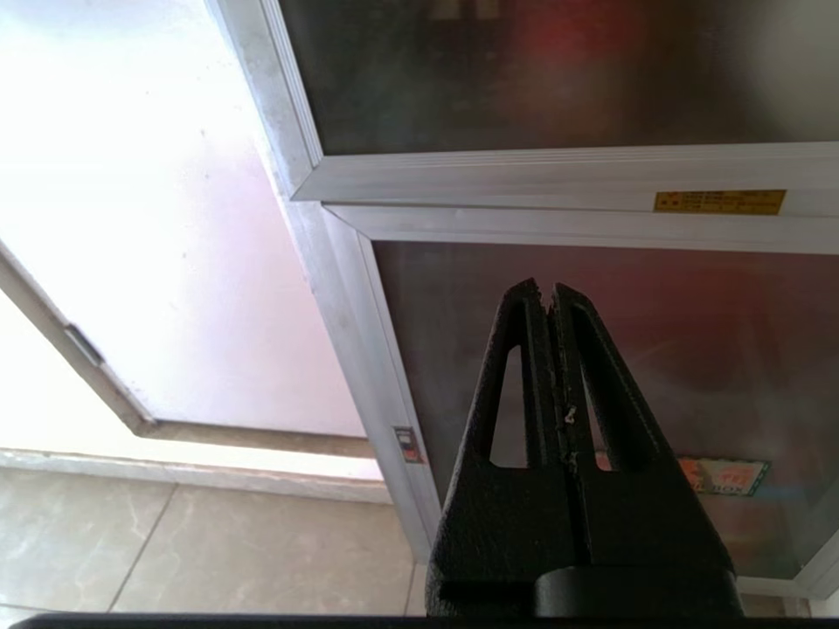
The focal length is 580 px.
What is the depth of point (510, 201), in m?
0.44
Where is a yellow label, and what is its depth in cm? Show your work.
Location: (714, 202)
Opposite edges: (654, 204), (781, 202)
Span in the image = √((781 - 654)² + (204 - 202)²) = 127 px
Physical span ≈ 8.7 cm
Depth = focal length × physical span / span in the image = 580 × 8.7 / 127 = 39.7 cm
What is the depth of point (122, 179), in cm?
75.4
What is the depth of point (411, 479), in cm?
78.8
